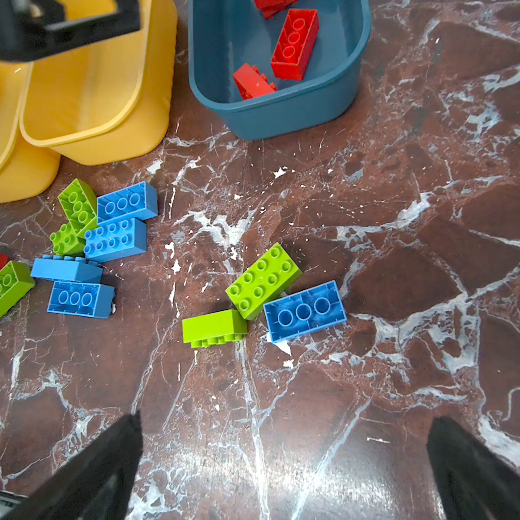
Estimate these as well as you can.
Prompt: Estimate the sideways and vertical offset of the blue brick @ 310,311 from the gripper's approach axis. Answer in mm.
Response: 27 mm right, 55 mm down

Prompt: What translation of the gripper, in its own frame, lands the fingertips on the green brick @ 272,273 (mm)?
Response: 5 mm left, 38 mm down, 165 mm forward

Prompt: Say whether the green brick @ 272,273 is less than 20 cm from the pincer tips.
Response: yes

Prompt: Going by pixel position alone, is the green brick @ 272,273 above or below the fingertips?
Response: above

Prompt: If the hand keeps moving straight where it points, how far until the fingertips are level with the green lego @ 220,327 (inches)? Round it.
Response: 5 in

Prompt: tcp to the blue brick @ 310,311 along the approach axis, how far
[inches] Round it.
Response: 5 in

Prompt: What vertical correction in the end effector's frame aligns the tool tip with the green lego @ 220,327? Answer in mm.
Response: 70 mm down

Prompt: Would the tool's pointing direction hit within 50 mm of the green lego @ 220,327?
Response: no

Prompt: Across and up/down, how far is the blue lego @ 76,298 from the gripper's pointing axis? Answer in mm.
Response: 216 mm left, 86 mm down

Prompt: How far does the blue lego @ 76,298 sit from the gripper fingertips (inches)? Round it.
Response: 12 in

